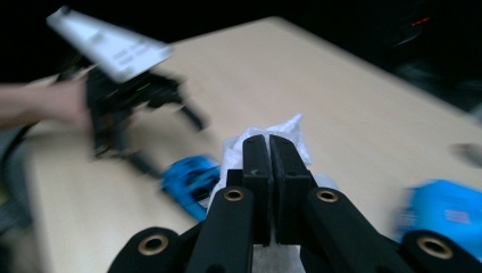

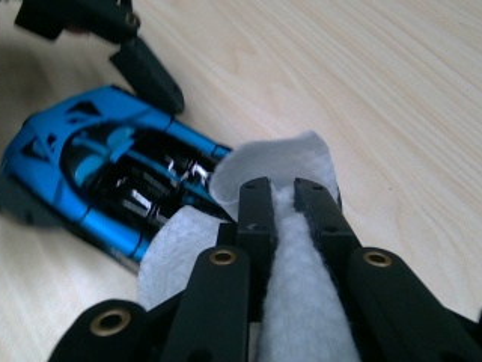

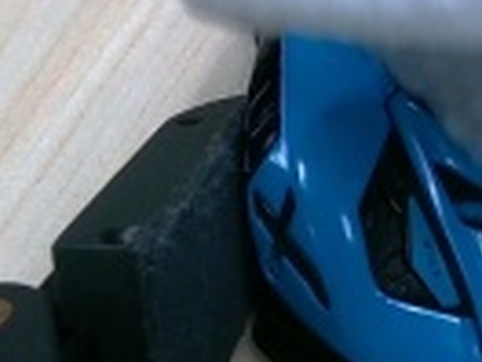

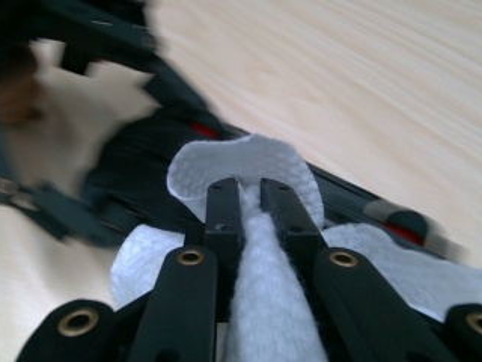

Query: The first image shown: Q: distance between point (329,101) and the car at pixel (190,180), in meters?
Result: approx. 0.280 m
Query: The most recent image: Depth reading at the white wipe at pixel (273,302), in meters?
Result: approx. 0.064 m
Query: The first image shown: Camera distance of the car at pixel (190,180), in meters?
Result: approx. 0.281 m
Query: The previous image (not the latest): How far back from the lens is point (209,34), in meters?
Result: approx. 0.127 m
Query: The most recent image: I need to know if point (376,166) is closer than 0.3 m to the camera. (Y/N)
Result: Y
